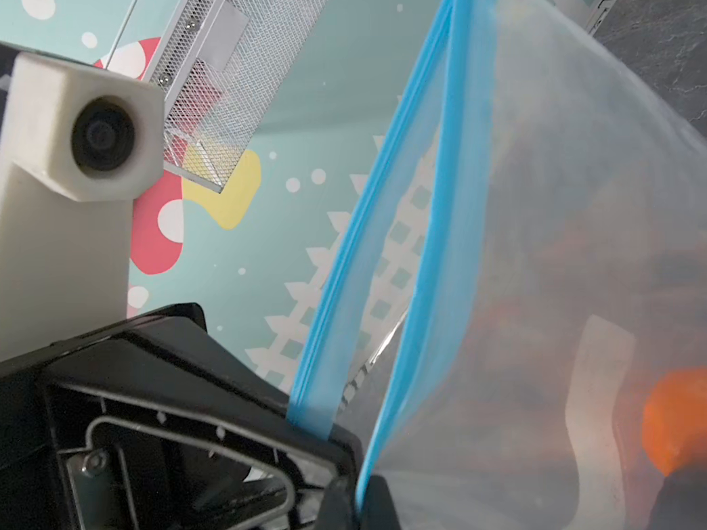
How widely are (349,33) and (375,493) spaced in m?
0.58

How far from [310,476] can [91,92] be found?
103mm

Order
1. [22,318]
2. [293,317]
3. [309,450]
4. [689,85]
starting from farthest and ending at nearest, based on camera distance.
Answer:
[293,317] → [689,85] → [22,318] → [309,450]

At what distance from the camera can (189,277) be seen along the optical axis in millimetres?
644

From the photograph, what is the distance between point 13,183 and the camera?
118mm

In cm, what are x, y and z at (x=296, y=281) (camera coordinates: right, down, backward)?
(-8.7, 2.3, -69.0)

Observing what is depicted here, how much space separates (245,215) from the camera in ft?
2.06

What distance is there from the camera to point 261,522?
0.11 metres

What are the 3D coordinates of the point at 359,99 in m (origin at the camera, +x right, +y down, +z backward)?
(0.009, -0.211, -0.609)

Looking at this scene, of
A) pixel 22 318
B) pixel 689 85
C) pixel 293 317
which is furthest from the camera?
pixel 293 317

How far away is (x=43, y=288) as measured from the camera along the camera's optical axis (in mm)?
130

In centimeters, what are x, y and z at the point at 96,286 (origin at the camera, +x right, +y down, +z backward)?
(-8.0, 0.6, -14.3)

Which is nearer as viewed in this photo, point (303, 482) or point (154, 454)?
point (303, 482)

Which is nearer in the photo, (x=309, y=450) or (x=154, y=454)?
(x=309, y=450)

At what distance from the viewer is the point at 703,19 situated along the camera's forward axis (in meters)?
0.45

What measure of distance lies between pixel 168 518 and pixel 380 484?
0.07 meters

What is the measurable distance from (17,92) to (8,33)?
506 mm

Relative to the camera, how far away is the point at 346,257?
10.2 cm

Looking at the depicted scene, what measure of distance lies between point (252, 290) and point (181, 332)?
0.54 m

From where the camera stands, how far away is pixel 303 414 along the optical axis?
0.357 ft

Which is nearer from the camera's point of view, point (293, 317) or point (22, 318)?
point (22, 318)

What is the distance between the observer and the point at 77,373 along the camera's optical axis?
114mm
